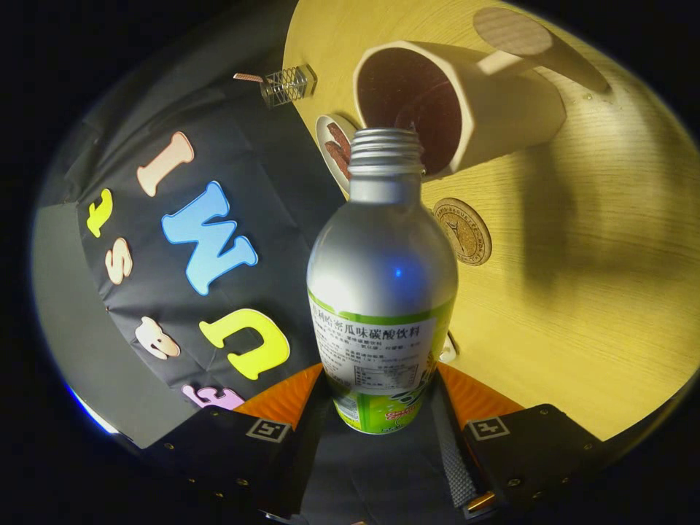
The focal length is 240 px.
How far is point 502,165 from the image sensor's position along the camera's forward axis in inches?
6.17

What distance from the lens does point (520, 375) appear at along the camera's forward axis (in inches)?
10.65

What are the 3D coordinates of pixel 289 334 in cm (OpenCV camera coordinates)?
(-21.8, 28.3, 78.3)

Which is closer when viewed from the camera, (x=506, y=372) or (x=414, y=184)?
(x=414, y=184)

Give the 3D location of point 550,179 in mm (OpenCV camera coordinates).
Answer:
(141, -73, 116)

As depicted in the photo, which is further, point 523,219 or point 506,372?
point 506,372

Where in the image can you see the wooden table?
[621, 277]

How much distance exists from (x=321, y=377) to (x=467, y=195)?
23.3 centimetres

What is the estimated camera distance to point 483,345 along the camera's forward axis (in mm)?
334

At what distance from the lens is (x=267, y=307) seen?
0.763 metres

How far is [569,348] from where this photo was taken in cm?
15.9

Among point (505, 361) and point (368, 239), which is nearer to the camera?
point (368, 239)

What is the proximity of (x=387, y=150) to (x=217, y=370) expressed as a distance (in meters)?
1.078

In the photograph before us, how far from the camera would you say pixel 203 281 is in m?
0.736

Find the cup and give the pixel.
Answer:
(461,102)

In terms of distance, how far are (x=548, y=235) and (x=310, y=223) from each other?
66.2 cm

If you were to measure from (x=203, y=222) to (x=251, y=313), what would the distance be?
1.303 feet

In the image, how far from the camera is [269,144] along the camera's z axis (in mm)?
676

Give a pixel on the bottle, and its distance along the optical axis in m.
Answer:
(382, 277), 0.073 m

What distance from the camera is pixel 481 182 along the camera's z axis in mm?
192
